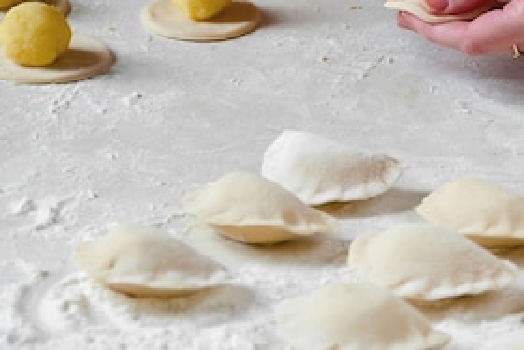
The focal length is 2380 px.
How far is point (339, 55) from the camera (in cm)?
143.1
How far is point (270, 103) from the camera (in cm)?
137.6
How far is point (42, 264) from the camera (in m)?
1.216
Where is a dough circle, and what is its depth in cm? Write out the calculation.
Position in the image: (201, 30)
Edge pixels: (141, 19), (261, 21)
Size in the image = sqrt((261 - 141)^2 + (21 - 19)^2) = 120 px
True size ≈ 7.4 cm
Distance from the camera = focal length * true size / size in the image = 2380 * 7.4 / 120 = 146.8 cm
